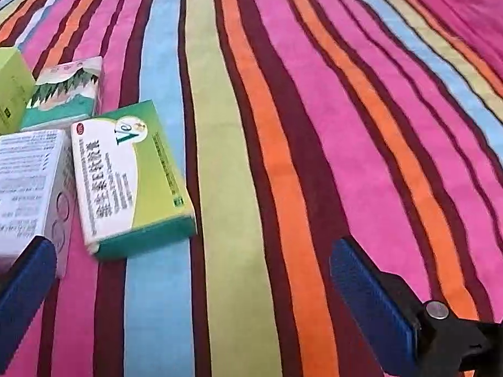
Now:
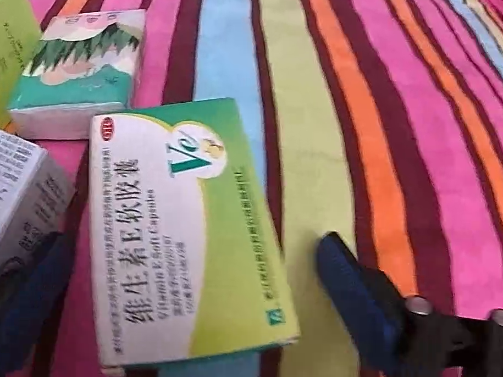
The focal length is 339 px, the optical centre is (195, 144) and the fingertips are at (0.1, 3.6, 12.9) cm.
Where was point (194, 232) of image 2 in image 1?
[131, 168]
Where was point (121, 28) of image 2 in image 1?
[85, 71]
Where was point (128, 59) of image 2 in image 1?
[91, 88]
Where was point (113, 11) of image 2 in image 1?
[80, 60]
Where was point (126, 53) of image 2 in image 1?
[90, 85]
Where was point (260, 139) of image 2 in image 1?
[182, 122]
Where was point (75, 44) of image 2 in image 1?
[57, 84]
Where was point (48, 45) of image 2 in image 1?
[40, 87]
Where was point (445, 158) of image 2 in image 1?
[328, 110]
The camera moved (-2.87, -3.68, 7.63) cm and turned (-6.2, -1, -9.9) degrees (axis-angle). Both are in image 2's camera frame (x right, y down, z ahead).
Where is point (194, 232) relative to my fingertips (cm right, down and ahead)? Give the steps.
In image 1: (131, 168)
Lens distortion: small
Corrected for the turn = (131, 168) rotated by (6.2, 1, 9.9) degrees = (137, 121)
Shift in y = 121 - 232 = -111 px
Pixels from centre = 121 - 144 = -23 px
Depth = (focal length * move down - pixels from centre * move ahead) / shift = (339 * (-3.68) - (-23) * 7.63) / (-111) = (-1247.52 - (-175.49)) / (-111) = -1072.03 / (-111) = 9.7 cm
Right of the camera = (x - centre x) * depth / focal length = (194 - 195) * 9.7 / 339 = 0.0 cm
Down from the camera = (y - centre y) * depth / focal length = (232 - 144) * 9.7 / 339 = 2.5 cm
Offset = (right, down, depth) - fingertips = (0.0, 2.5, 9.7) - (0.1, 3.6, 12.9) = (-0.1, -1.1, -3.2) cm
Between the fingers? no
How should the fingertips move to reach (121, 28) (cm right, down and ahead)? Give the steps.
In image 1: (85, 71)
Lens distortion: too large to triangulate
Depth by eye ~ 14.7 cm
Right of the camera ~ -3.4 cm
Down from the camera ~ -5.4 cm
Offset = (right, down, depth) - fingertips = (-3.4, -5.4, 14.7) - (0.1, 3.6, 12.9) = (-3.5, -9.0, 1.8) cm
Between the fingers? no
